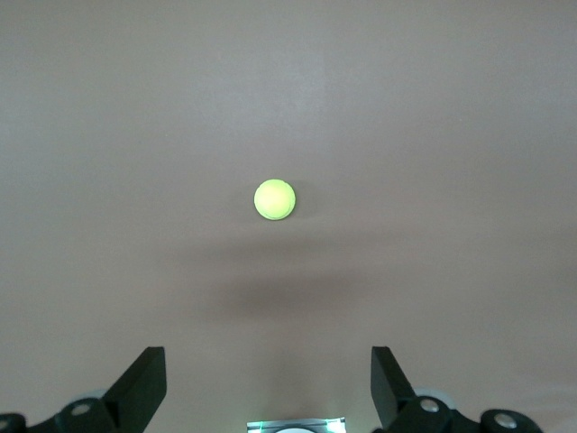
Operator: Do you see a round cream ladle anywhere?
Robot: no
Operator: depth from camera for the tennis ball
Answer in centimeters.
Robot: ~54.3 cm
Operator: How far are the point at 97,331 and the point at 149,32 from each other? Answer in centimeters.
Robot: ~52.6 cm
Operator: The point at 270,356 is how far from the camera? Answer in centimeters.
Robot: ~64.9 cm
